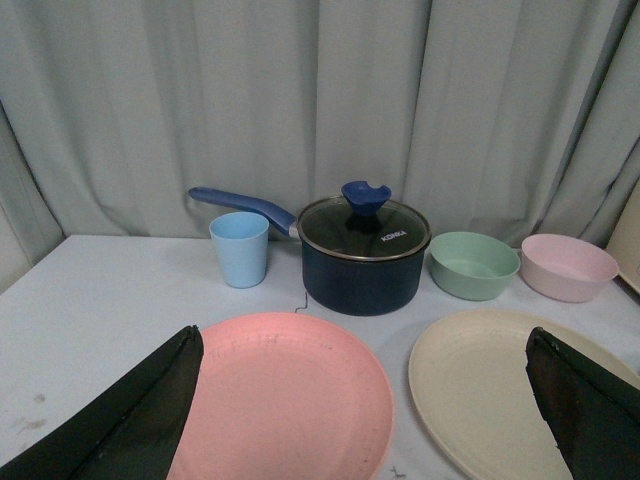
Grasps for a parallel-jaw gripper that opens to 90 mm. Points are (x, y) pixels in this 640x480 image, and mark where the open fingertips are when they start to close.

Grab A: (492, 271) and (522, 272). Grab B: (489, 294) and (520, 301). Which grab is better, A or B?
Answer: A

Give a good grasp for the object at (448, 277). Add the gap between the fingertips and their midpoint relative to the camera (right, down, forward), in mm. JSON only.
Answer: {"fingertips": [[494, 273], [523, 280]], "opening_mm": 37, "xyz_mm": [258, 42, 543]}

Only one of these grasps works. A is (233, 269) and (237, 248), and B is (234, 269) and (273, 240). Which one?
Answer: A

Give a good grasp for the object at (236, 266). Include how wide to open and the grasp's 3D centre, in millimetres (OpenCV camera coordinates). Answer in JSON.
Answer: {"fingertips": [[210, 261], [277, 251]], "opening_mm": 86, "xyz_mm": [-97, 14, 515]}

